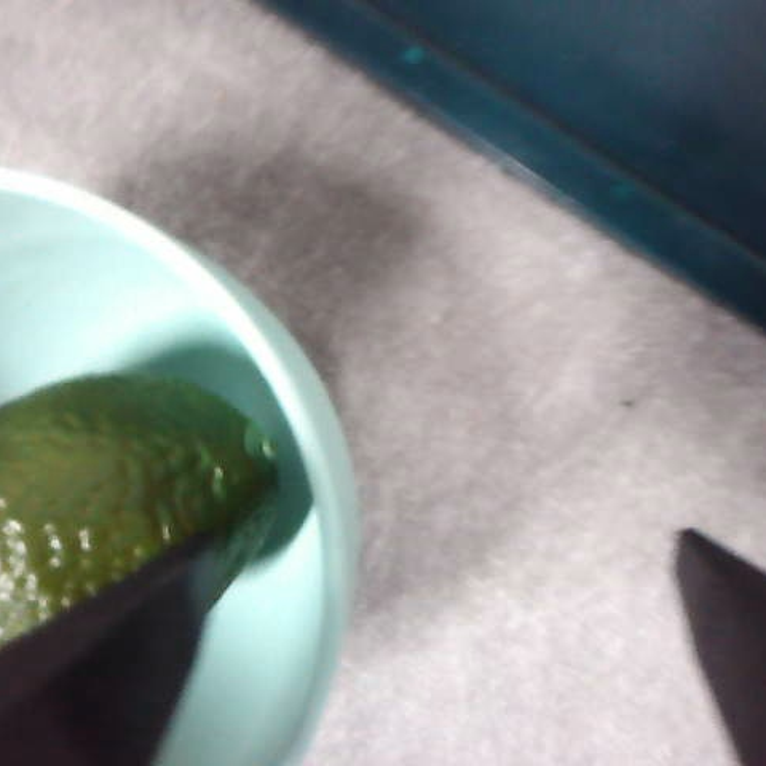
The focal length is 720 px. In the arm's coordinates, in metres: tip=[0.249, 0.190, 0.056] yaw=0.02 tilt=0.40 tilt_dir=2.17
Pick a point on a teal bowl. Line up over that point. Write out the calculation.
Teal bowl: pixel (321, 449)
Spot straight below the gripper: (480, 512)
Offset right in the image ≈ -0.014 m
Offset up in the image ≈ 0.020 m
Image right, in the arm's axes = (cos(yaw), sin(yaw)) = (cos(0.02), sin(0.02)) = (1.000, 0.020)
Image up, in the arm's axes = (-sin(yaw), cos(yaw)) = (-0.020, 1.000)
Move = offset right × image right + offset up × image up = -0.014 × (1.000, 0.020) + 0.020 × (-0.020, 1.000) = (-0.014, 0.020) m
New position = tip + move = (0.249, 0.190) + (-0.014, 0.020) = (0.235, 0.210) m
Distance to move = √((-0.014)² + 0.020²) = 0.024 m
Lined up already (within 0.02 m)? 0.024 ≥ 0.02, so no
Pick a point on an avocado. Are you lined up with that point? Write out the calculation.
Avocado: pixel (66, 497)
Spot straight below the gripper: (480, 512)
Offset right in the image ≈ -0.054 m
Offset up in the image ≈ 0.012 m
Image right, in the arm's axes = (cos(yaw), sin(yaw)) = (cos(0.02), sin(0.02)) = (1.000, 0.020)
Image up, in the arm's axes = (-sin(yaw), cos(yaw)) = (-0.020, 1.000)
Move = offset right × image right + offset up × image up = -0.054 × (1.000, 0.020) + 0.012 × (-0.020, 1.000) = (-0.054, 0.011) m
New position = tip + move = (0.249, 0.190) + (-0.054, 0.011) = (0.195, 0.201) m
Distance to move = √((-0.054)² + 0.011²) = 0.055 m
Lined up (within 0.02 m)? 0.055 ≥ 0.02, so no
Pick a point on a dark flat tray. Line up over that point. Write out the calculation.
Dark flat tray: pixel (687, 96)
Spot straight below the gripper: (480, 512)
Offset right in the image ≈ 0.039 m
Offset up in the image ≈ 0.083 m
Image right, in the arm's axes = (cos(yaw), sin(yaw)) = (cos(0.02), sin(0.02)) = (1.000, 0.020)
Image up, in the arm's axes = (-sin(yaw), cos(yaw)) = (-0.020, 1.000)
Move = offset right × image right + offset up × image up = 0.039 × (1.000, 0.020) + 0.083 × (-0.020, 1.000) = (0.037, 0.084) m
New position = tip + move = (0.249, 0.190) + (0.037, 0.084) = (0.286, 0.274) m
Distance to move = √(0.037² + 0.084²) = 0.092 m
Lined up already (within 0.02 m)? 0.092 ≥ 0.02, so no
